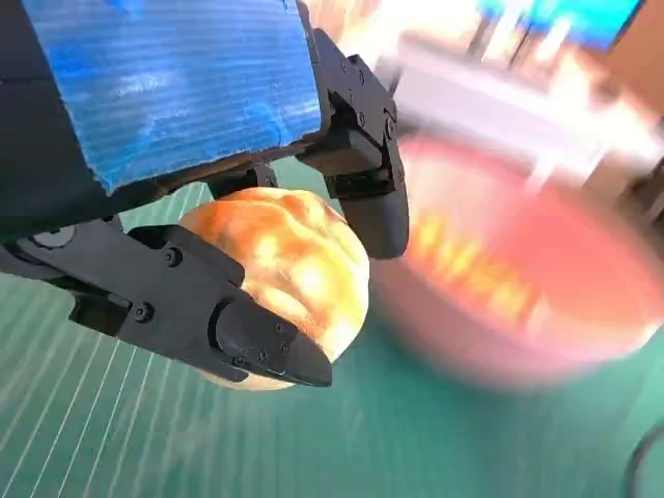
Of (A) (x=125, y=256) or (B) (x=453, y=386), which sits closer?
(A) (x=125, y=256)

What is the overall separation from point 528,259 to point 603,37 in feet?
3.12

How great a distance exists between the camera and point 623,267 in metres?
0.27

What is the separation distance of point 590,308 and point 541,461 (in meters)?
0.10

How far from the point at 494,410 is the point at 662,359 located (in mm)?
227

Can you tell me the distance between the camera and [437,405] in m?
0.26

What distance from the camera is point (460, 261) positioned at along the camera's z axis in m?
0.31

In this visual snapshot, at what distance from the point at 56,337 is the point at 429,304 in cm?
19.9

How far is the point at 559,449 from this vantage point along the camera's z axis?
26.7 centimetres

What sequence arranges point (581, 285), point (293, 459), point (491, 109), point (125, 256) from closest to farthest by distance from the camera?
point (125, 256) → point (293, 459) → point (581, 285) → point (491, 109)

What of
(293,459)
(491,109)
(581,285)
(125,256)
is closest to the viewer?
(125,256)

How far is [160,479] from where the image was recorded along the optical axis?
0.18 meters

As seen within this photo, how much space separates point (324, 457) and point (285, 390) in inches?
1.67

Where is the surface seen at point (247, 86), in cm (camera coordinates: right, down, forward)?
(-1.4, -2.8, 6.8)

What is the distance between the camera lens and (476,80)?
0.90 m

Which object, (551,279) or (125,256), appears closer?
(125,256)

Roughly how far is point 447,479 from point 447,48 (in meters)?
1.08

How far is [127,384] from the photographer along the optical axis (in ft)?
0.69

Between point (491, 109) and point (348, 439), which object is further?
point (491, 109)

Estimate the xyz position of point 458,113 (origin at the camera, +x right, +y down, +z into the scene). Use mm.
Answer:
(294, -318, 935)

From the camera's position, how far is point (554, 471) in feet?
0.83

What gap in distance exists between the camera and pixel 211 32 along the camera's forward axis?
0.204ft

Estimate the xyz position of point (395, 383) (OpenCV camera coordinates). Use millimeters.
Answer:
(43, 86, 266)
